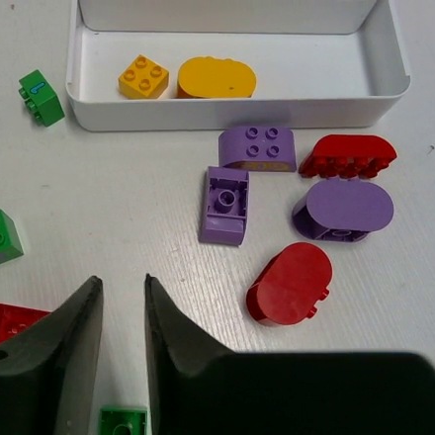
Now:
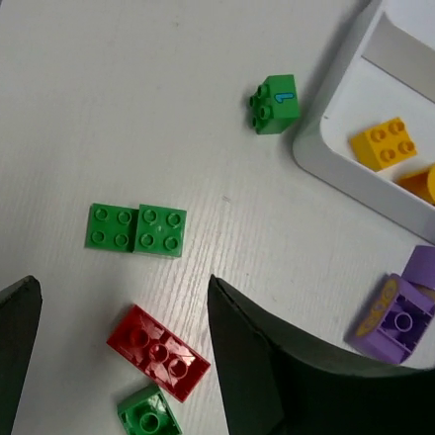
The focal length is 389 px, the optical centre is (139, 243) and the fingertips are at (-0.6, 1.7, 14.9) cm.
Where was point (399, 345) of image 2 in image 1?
[235, 217]
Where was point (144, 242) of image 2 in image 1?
out of view
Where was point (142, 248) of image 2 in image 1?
out of view
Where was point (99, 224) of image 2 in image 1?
out of view
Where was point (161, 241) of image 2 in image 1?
out of view
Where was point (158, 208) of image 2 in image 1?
out of view
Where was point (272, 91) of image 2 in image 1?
[27, 89]
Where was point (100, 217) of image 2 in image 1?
out of view
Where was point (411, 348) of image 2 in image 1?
[244, 214]
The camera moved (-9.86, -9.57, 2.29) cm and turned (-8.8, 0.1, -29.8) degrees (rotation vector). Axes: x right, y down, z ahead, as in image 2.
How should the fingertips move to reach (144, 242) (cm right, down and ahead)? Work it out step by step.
Same point in image 1: out of view, so can't triangulate
Depth by eye ≈ 25.4 cm
Right of the camera = (x - centre x) · depth / focal length = (144 - 139) · 25.4 / 389 = 0.3 cm
Down from the camera = (y - centre y) · depth / focal length = (242 - 243) · 25.4 / 389 = -0.1 cm
Offset = (right, down, depth) - fingertips = (0.3, -0.1, 25.4) - (-0.6, 1.7, 14.9) = (0.9, -1.8, 10.5) cm
Between the fingers? no
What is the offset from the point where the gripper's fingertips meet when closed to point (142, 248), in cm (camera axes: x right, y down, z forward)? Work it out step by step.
Same point in image 1: out of view, so can't triangulate
Depth by eye ≈ 25.3 cm
Right of the camera = (x - centre x) · depth / focal length = (142 - 139) · 25.3 / 389 = 0.2 cm
Down from the camera = (y - centre y) · depth / focal length = (248 - 243) · 25.3 / 389 = 0.3 cm
Offset = (right, down, depth) - fingertips = (0.2, 0.3, 25.3) - (-0.6, 1.7, 14.9) = (0.8, -1.4, 10.4) cm
Between the fingers? no
